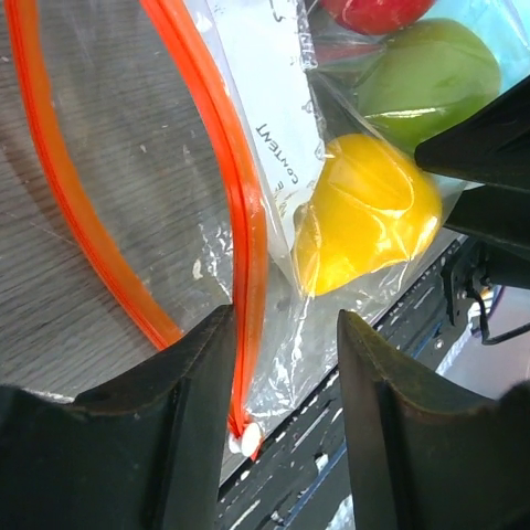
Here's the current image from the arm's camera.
the white slider near (248, 440) depth: 21 cm
hand lateral shift for the white slider near (248, 440): left 2 cm
